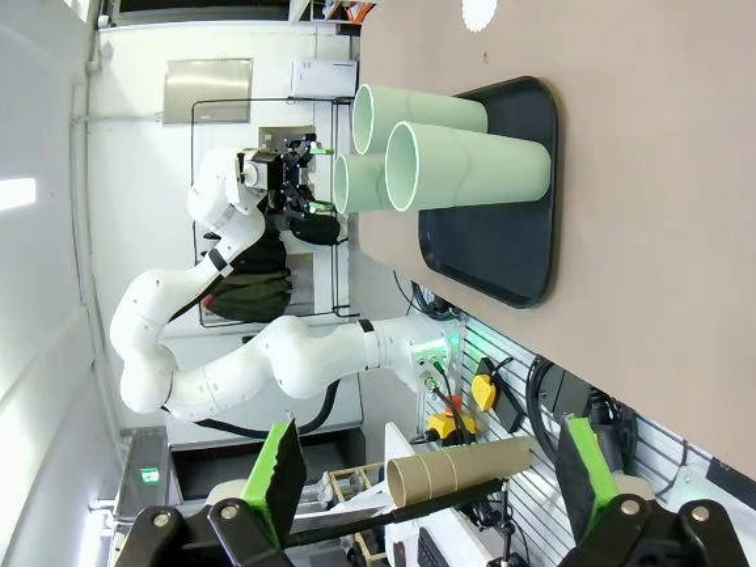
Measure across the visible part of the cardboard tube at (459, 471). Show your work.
Physical size ≈ 7.1 cm
Edges: (455, 446), (463, 488)
Size in pixels = √((463 − 455)² + (488 − 446)²) = 43 px
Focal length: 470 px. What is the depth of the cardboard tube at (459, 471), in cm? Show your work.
Depth = focal length × physical size ÷ size in pixels = 470 × 7.1 ÷ 43 = 77.6 cm
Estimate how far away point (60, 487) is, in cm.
255.9
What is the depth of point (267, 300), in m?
3.970
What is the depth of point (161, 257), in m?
3.978
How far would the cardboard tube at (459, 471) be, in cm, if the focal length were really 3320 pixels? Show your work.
Depth = focal length × physical size ÷ size in pixels = 3320 × 7.1 ÷ 43 = 548.2 cm
